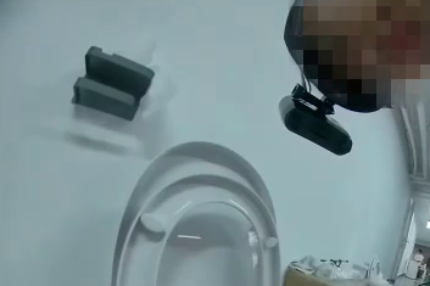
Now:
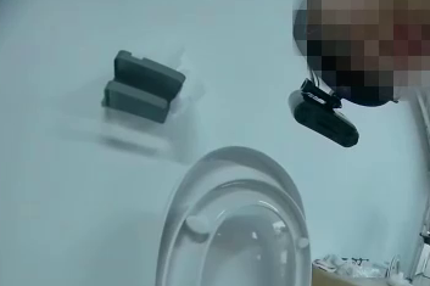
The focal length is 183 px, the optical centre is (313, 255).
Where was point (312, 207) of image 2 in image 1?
[287, 207]
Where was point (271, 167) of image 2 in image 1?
[237, 163]
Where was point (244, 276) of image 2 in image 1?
[208, 278]
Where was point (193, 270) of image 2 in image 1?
[148, 271]
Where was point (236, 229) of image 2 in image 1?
[198, 228]
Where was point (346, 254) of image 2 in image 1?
[325, 256]
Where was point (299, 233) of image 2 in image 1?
[266, 231]
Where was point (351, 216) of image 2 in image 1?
[329, 216]
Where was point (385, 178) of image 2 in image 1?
[364, 179]
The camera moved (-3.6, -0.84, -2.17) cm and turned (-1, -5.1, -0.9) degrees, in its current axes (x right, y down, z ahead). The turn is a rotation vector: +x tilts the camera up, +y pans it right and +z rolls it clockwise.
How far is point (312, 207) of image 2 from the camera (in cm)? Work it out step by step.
Match in image 1: (287, 207)
Lens distortion: small
With the camera's turn undone = (287, 207) rotated by (1, 5.1, 0.9) degrees = (304, 204)
Disparity in x = 304 - 312 = -8 px, too small to triangulate
Depth by eye ≈ 83.4 cm
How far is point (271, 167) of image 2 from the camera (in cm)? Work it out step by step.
Match in image 1: (237, 163)
Lens distortion: too large to triangulate
Depth by eye ≈ 43.2 cm
